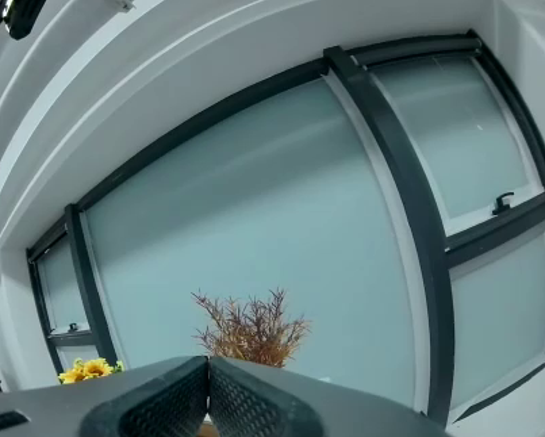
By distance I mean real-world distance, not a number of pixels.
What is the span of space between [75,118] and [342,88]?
1205mm

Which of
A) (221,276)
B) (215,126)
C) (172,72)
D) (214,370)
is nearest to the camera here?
(214,370)

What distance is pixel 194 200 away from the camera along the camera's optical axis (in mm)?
871

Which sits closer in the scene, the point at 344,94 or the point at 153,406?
the point at 153,406

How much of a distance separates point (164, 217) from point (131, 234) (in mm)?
234

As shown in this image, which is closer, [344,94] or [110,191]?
[344,94]

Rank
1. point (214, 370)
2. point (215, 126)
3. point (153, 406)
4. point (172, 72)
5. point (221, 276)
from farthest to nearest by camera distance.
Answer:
point (215, 126), point (221, 276), point (172, 72), point (214, 370), point (153, 406)

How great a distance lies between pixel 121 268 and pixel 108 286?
165 millimetres

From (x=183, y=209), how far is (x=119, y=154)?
17.36 inches

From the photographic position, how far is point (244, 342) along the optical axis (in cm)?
32.2

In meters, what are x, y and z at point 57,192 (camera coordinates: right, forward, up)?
(-1.145, 0.741, 0.210)

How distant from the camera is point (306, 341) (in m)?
0.736

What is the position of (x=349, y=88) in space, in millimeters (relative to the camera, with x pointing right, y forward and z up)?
(325, 793, 515)

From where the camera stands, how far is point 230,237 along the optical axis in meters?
0.829

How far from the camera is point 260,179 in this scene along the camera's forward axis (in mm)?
846

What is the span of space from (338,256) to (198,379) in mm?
753

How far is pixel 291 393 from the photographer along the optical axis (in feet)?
0.209

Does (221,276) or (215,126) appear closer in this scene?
(221,276)

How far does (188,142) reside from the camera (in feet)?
2.999

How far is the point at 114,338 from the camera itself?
82.8 centimetres

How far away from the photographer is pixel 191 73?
2.146ft

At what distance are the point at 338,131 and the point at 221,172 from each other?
1.661 ft

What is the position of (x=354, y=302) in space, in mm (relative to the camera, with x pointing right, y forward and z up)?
(323, 741, -300)
